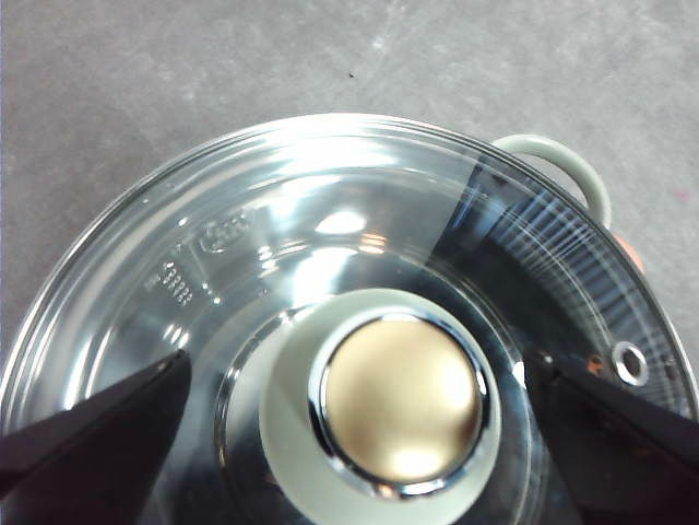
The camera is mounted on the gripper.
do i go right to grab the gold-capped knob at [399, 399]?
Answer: Yes
